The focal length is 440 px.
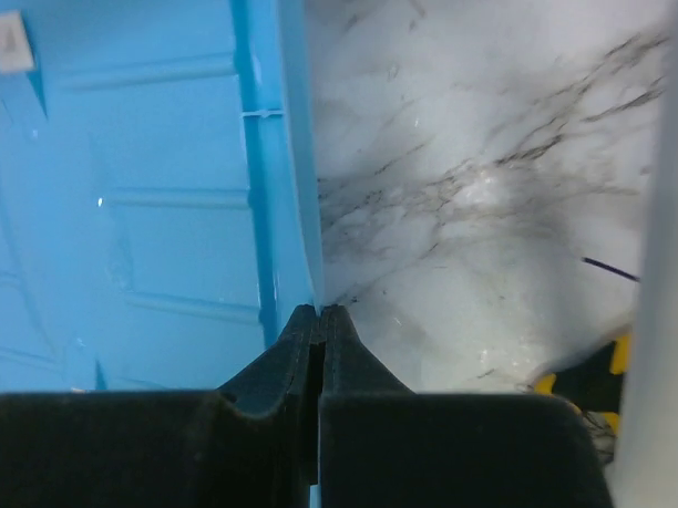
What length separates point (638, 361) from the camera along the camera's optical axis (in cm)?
13.7

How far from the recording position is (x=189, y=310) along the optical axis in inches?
6.55

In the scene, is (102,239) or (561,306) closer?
(102,239)

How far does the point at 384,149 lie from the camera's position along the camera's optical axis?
0.675ft

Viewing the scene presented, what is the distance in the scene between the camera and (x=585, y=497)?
0.029 metres

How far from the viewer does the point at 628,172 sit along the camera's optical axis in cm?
18.8

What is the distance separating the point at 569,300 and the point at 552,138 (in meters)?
0.074

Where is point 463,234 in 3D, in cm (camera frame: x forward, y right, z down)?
(20.4, 5.9, -0.9)

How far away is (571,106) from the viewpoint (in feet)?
0.621

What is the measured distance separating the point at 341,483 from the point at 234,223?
12.9 cm

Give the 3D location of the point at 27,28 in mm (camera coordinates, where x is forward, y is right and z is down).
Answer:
(157, -112, -81)

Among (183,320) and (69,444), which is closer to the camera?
(69,444)

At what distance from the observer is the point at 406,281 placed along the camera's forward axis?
0.212 m

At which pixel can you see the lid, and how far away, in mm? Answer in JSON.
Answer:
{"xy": [151, 213], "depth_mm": 160}

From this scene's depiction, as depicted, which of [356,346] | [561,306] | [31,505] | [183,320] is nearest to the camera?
[31,505]

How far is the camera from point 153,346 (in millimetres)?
178

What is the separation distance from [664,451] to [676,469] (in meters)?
0.013

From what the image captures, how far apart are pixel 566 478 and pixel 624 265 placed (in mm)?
200
